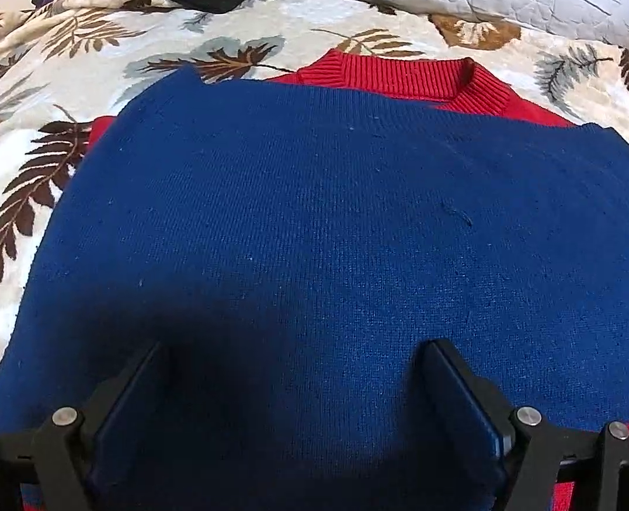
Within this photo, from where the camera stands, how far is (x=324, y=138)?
167mm

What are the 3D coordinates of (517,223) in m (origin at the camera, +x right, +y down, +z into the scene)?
(0.087, -0.013, 0.136)

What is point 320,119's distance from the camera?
0.18 metres

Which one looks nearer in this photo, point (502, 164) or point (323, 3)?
point (502, 164)

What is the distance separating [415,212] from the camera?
138 millimetres

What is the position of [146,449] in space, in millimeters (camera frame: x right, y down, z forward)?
(-52, 62, 92)

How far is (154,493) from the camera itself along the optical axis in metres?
0.09

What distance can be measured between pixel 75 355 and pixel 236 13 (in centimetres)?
40.2

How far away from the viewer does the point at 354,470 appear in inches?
3.60

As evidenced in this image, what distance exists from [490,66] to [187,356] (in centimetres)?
36.5

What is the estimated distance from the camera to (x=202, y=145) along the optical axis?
0.16 m

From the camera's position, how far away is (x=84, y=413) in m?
0.07

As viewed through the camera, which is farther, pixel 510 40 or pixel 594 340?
pixel 510 40

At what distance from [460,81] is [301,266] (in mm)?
206

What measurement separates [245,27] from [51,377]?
36.4 centimetres

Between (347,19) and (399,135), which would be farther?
(347,19)

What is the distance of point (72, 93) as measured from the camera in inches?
9.48

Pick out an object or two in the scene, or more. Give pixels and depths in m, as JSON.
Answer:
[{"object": "blue sweater", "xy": [342, 252], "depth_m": 0.127}]
